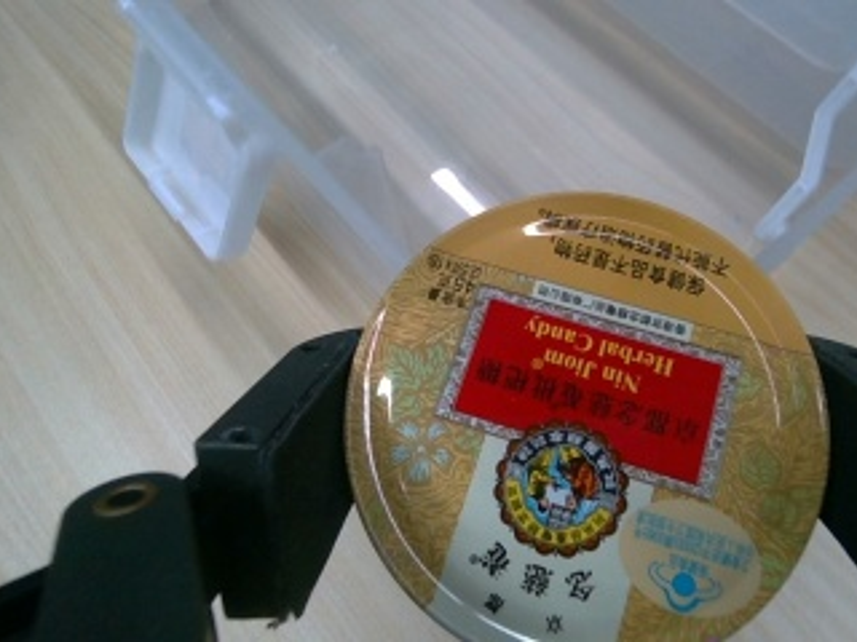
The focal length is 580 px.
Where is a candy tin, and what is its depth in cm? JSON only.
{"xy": [590, 432], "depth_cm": 7.7}
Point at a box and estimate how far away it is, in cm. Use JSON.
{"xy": [427, 108], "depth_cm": 29.2}
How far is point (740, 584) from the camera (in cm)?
7.4
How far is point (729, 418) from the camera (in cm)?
7.8
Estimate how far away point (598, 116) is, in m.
0.29
